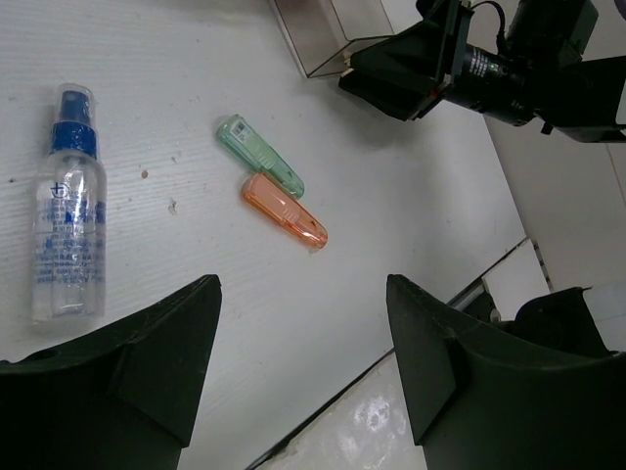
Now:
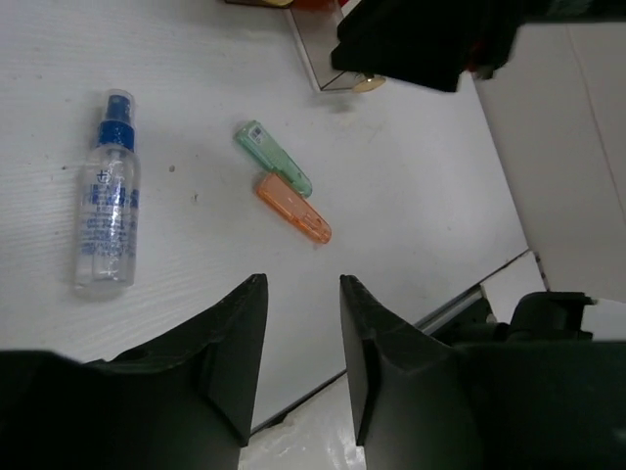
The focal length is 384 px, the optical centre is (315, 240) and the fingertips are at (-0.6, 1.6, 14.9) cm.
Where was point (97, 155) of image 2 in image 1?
[51, 163]
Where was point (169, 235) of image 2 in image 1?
[145, 252]
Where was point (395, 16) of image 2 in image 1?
out of view
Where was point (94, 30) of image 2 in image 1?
[39, 13]
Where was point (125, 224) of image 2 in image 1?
[89, 245]
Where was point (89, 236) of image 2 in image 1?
[46, 262]
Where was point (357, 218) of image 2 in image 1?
[353, 218]
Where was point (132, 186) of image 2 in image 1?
[96, 198]
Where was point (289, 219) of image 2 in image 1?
[281, 224]
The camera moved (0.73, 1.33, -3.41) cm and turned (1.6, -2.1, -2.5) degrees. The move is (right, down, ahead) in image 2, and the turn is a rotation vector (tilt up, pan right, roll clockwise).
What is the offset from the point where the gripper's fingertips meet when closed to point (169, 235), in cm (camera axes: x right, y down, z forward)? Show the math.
In image 1: (145, 252)
Lens distortion: small
Without the rotation = (145, 252) rotated by (-1.6, 2.1, 2.5) degrees = (161, 255)
Disparity in y = 255 - 235 = 20 px
Pixels from centre = 255 - 240 = 15 px
Depth = (focal length × move down - pixels from centre × move ahead) / disparity = (384 × 1.33 - 15 × (-3.41)) / 20 = (510.72 - (-51.15)) / 20 = 561.87 / 20 = 28.1 cm
Right of the camera = (x - centre x) × depth / focal length = (169 - 315) × 28.1 / 384 = -10.7 cm
Down from the camera = (y - centre y) × depth / focal length = (235 - 240) × 28.1 / 384 = -0.4 cm
Offset = (right, down, depth) - fingertips = (-10.7, -0.4, 28.1) - (-0.6, 1.6, 14.9) = (-10.1, -2.0, 13.2) cm
Between the fingers? no
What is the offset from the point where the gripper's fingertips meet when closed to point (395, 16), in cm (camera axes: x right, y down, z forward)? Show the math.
In image 1: out of view, so can't triangulate
Depth ≈ 20.9 cm
Right of the camera = (x - centre x) × depth / focal length = (395 - 315) × 20.9 / 384 = 4.4 cm
Down from the camera = (y - centre y) × depth / focal length = (16 - 240) × 20.9 / 384 = -12.2 cm
Offset = (right, down, depth) - fingertips = (4.4, -12.2, 20.9) - (-0.6, 1.6, 14.9) = (5.0, -13.8, 6.0) cm
Between the fingers? no
